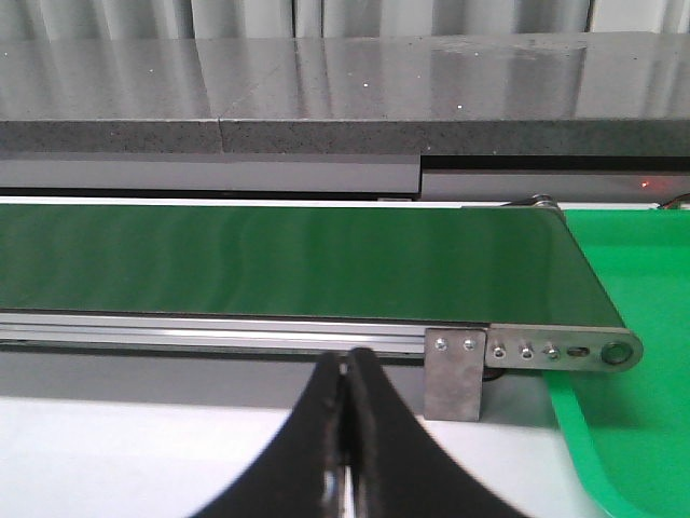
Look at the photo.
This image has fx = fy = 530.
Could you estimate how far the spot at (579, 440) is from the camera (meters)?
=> 0.279m
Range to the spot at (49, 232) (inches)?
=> 16.3in
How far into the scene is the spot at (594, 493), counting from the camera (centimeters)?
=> 25.2cm
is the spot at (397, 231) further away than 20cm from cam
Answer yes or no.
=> Yes
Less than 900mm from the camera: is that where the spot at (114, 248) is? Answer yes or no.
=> Yes
